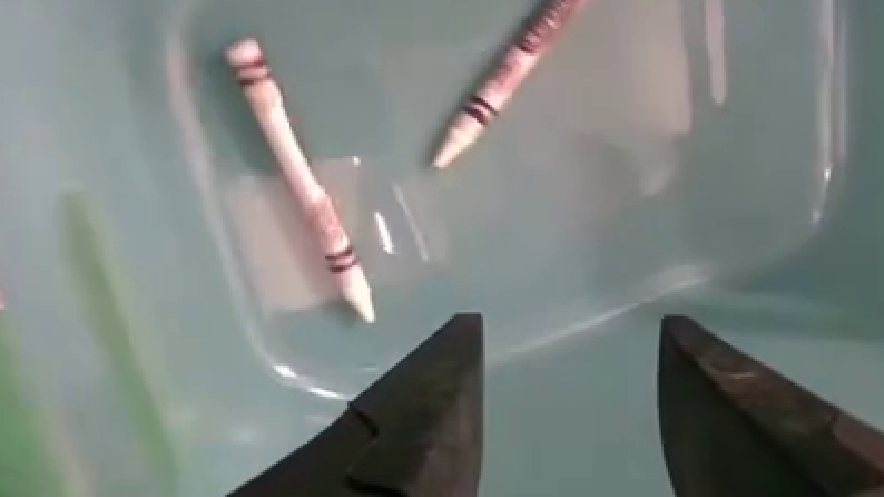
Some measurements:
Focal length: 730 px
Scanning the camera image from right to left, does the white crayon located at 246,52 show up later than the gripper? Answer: Yes.
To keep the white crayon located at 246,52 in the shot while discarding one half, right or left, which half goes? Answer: Right.
